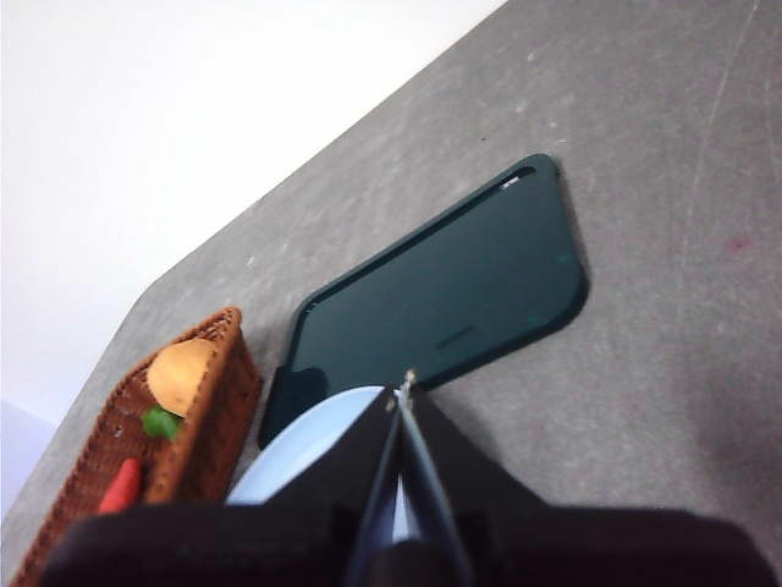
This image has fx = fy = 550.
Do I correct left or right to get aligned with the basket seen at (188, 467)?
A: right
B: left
B
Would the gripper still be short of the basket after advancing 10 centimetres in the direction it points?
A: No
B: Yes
B
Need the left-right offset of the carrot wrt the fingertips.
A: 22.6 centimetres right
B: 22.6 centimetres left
B
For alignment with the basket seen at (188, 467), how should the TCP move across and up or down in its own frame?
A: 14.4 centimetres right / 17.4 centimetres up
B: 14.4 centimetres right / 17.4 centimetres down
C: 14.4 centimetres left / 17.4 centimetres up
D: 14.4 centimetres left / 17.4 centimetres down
D
